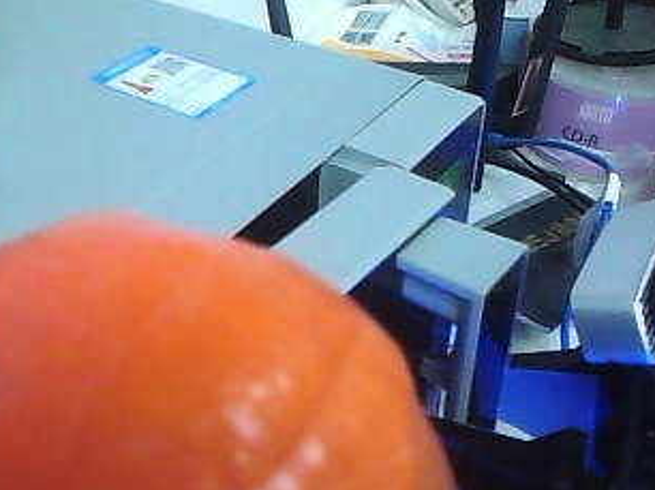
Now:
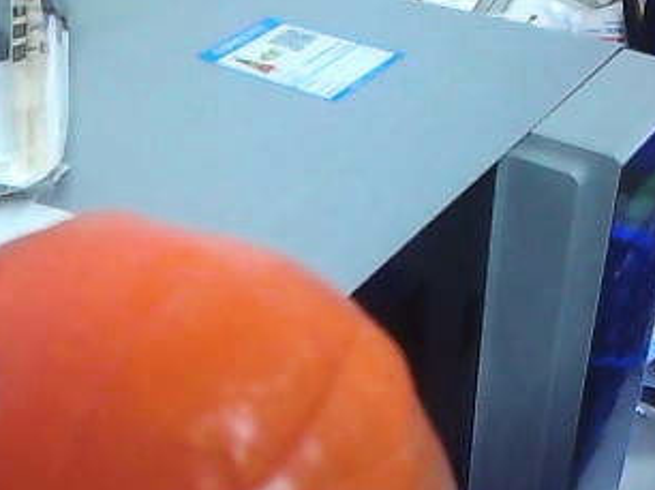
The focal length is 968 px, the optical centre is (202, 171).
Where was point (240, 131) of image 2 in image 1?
[122, 141]
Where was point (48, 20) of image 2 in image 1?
out of view
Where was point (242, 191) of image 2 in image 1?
[121, 189]
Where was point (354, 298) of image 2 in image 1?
hidden
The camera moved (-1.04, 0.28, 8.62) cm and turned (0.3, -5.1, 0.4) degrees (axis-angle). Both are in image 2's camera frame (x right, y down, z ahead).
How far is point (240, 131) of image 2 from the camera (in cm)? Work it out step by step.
Match in image 1: (122, 141)
Lens distortion: small
Without the rotation = (122, 141) rotated by (-0.3, 5.1, -0.4) degrees = (208, 146)
Shift in x = 208 − 240 = -32 px
Pixels from centre = 208 − 202 = 6 px
Depth = (focal length × move right − pixels from centre × move ahead) ÷ shift = (968 × (-1.04) − 6 × 8.62) ÷ (-32) = (-1006.72 − 51.72) ÷ (-32) = -1058.44 ÷ (-32) = 33.1 cm
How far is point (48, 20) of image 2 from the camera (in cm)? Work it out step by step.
Match in image 1: out of view, so can't triangulate
Depth ≈ 37.5 cm
